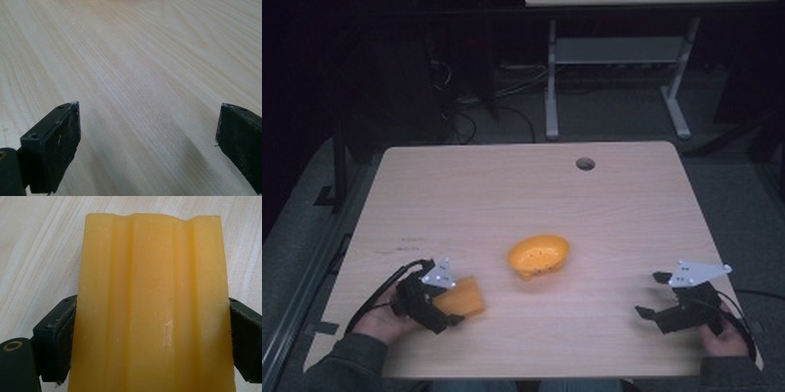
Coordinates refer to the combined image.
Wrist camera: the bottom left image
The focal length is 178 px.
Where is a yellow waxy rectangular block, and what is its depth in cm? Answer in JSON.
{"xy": [150, 306], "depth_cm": 7.2}
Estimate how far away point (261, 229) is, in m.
0.121
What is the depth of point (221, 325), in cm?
7.1
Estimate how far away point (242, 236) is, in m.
0.120
